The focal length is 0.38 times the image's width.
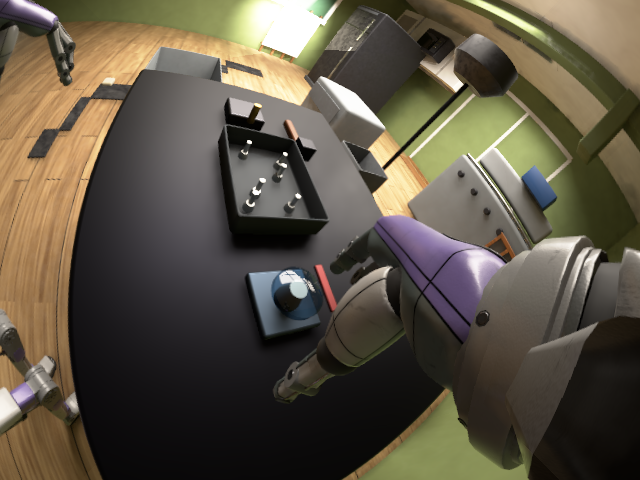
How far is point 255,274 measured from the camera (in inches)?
16.16

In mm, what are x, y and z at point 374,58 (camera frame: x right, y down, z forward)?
(937, -3122, 3269)

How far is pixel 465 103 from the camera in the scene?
3512 mm

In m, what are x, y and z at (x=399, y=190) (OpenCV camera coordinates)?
(1.122, -0.699, 3.240)

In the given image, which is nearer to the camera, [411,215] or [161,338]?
[161,338]

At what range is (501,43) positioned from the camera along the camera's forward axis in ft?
7.150

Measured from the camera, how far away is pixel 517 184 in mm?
2019

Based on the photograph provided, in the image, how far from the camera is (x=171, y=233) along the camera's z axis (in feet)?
1.239

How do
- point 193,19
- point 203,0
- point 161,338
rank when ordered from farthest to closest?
point 193,19 → point 203,0 → point 161,338

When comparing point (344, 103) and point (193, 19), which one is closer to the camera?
point (344, 103)

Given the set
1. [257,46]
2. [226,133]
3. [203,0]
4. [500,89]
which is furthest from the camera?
[257,46]

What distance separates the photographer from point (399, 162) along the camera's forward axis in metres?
4.062

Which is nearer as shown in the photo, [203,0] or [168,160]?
[168,160]

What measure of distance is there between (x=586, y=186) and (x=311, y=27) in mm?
5891

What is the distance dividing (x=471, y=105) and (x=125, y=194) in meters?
5.097

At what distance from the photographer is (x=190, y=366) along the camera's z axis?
0.283 meters

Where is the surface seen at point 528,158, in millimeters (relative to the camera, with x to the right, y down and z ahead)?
(3413, -1334, 2755)

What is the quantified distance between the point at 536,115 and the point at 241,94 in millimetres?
4545

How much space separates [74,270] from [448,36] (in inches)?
214.03

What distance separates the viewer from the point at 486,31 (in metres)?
2.229

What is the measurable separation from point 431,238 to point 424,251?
11 millimetres

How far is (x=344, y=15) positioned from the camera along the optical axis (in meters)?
3.693

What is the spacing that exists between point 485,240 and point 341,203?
7.583 ft
